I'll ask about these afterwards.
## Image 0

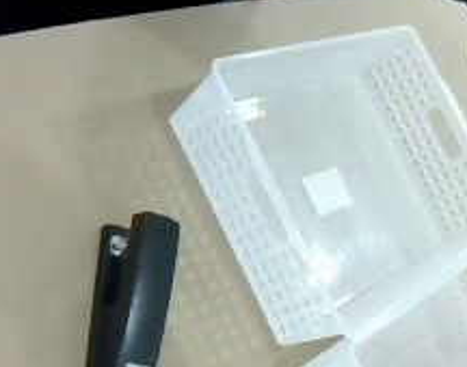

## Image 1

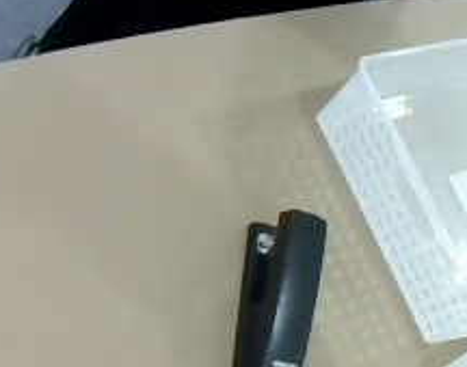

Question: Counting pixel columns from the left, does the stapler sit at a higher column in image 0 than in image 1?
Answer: No.

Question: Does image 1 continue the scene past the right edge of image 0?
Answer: No.

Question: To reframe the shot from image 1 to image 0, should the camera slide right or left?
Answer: Right.

